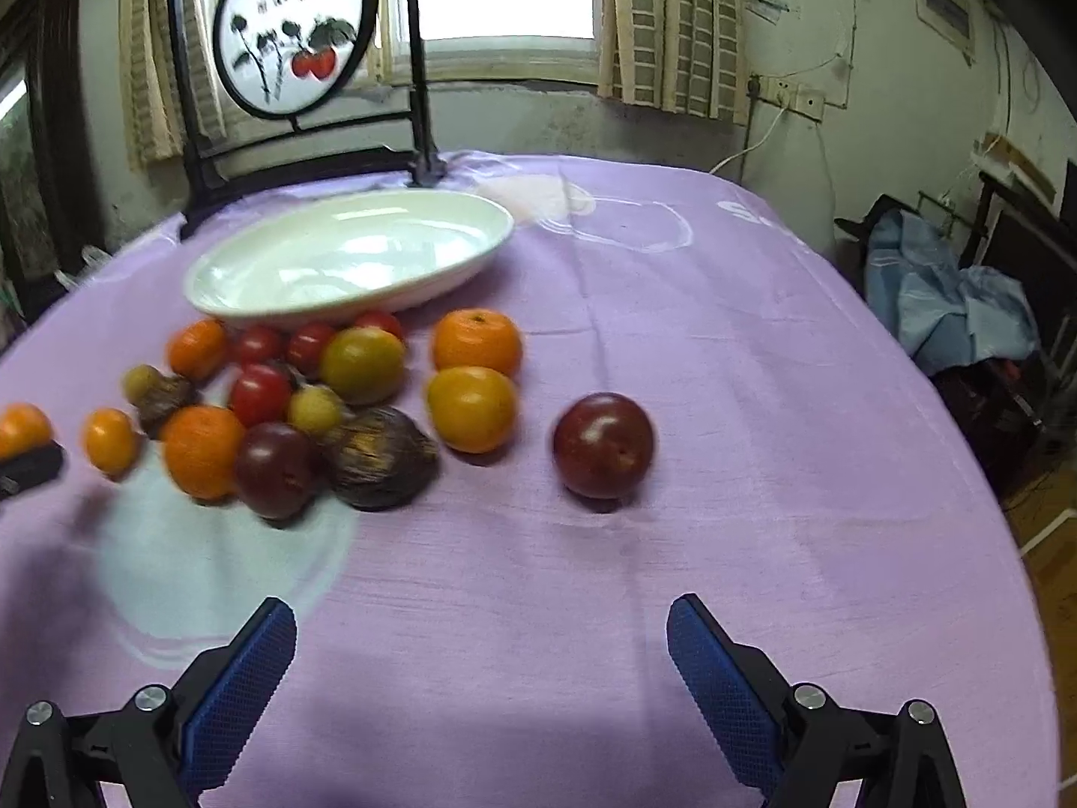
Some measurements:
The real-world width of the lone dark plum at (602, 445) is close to 4 cm.
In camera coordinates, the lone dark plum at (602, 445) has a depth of 16 cm.
